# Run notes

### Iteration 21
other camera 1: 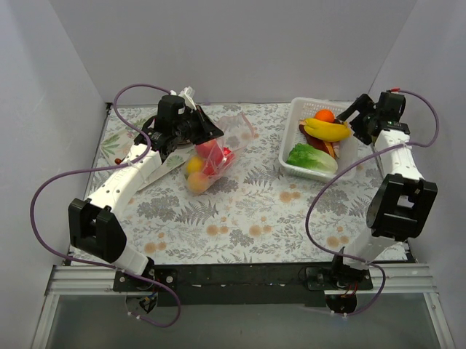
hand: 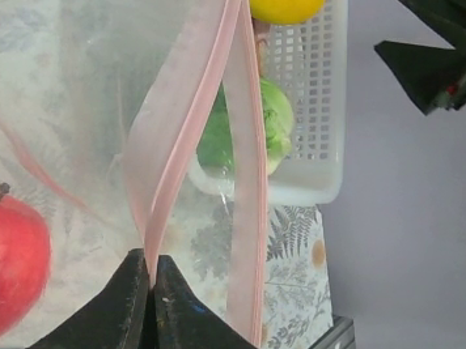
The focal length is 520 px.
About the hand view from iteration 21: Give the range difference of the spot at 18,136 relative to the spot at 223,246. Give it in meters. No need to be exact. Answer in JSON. {"answer_m": -0.20}
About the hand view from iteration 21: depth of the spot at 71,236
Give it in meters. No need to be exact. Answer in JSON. {"answer_m": 0.42}

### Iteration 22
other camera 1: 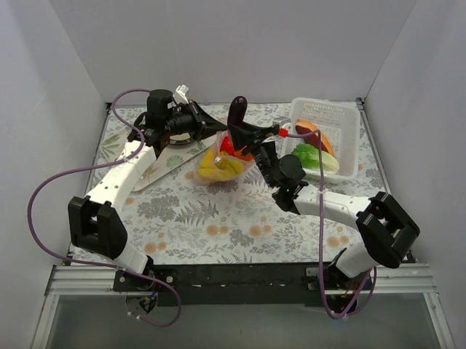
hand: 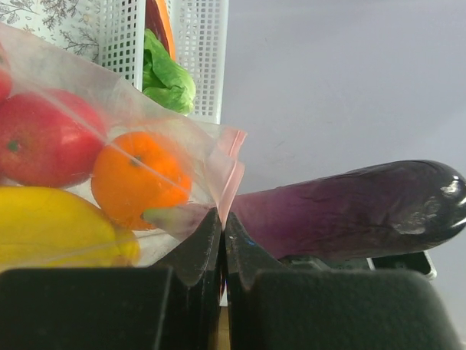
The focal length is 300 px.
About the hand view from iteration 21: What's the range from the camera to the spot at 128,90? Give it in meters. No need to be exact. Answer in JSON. {"answer_m": 0.46}
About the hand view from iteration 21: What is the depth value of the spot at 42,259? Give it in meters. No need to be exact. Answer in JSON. {"answer_m": 0.21}
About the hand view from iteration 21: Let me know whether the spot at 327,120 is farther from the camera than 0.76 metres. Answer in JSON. {"answer": false}
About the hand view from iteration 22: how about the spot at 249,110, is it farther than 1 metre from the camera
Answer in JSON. {"answer": false}
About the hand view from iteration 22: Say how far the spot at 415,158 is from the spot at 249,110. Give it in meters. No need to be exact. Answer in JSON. {"answer_m": 0.40}
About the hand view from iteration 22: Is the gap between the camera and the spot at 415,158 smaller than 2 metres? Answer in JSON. {"answer": true}
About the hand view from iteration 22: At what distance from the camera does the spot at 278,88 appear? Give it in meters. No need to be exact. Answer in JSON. {"answer_m": 0.73}
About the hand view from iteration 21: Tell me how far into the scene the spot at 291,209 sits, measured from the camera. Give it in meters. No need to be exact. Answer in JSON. {"answer_m": 0.72}
